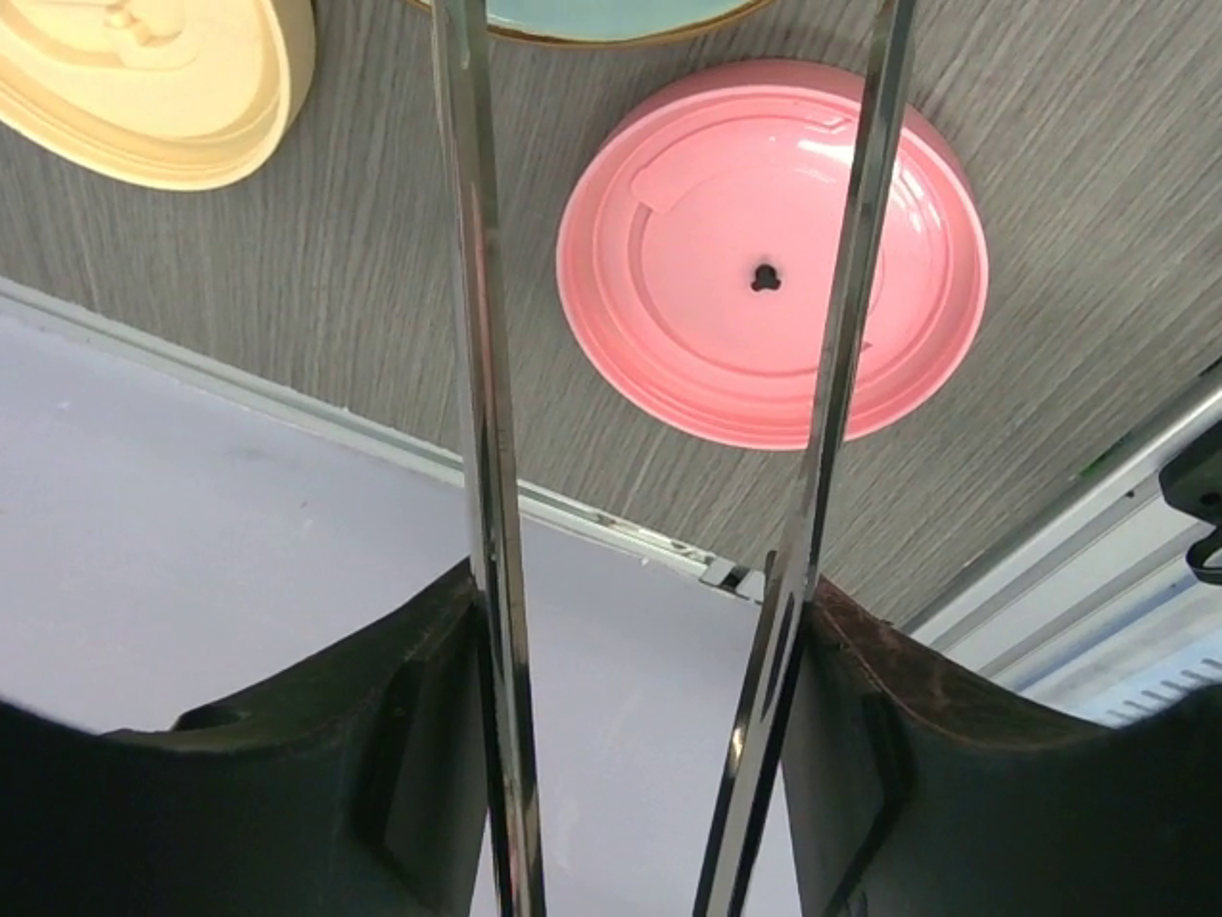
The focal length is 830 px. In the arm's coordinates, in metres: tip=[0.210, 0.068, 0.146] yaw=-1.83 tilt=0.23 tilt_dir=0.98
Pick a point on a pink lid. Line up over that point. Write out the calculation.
Pink lid: pixel (705, 206)
Where the gripper would land: (742, 210)
Offset right in the image ~ -0.010 m
Offset up in the image ~ 0.000 m
Image right, in the arm's axes = (cos(yaw), sin(yaw)) = (cos(-1.83), sin(-1.83)) = (-0.256, -0.967)
Image up, in the arm's axes = (-sin(yaw), cos(yaw)) = (0.967, -0.256)
Move = offset right * image right + offset up * image up = -0.010 * (-0.256, -0.967) + 0.000 * (0.967, -0.256) = (0.003, 0.010) m
Goal = tip + move = (0.210, 0.068) + (0.003, 0.010) = (0.213, 0.078) m
Length of the move = sqrt(0.003**2 + 0.010**2) = 0.010 m
Already lined up (within 0.02 m)? 0.010 < 0.02, so yes
